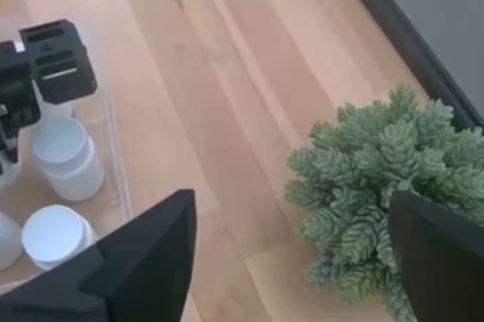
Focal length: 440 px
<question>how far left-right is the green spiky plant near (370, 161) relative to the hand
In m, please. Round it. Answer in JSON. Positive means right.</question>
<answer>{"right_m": 0.06}</answer>
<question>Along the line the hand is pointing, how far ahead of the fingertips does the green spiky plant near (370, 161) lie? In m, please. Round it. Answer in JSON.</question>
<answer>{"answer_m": 0.15}</answer>
